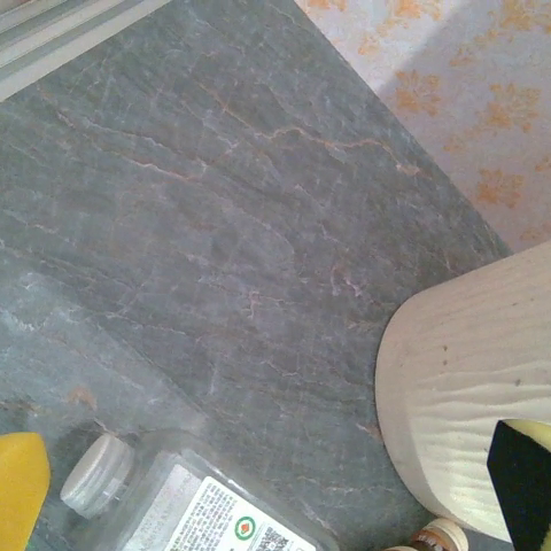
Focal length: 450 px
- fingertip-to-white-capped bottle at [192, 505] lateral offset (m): left by 0.04
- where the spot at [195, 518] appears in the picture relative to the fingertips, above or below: below
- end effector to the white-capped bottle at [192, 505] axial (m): 0.09
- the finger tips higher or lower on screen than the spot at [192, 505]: higher
